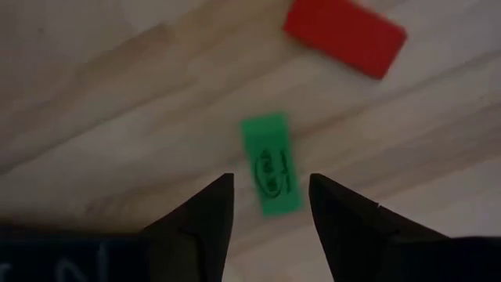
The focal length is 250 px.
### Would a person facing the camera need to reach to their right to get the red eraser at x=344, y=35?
no

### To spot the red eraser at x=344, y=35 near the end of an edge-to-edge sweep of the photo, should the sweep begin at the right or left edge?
left

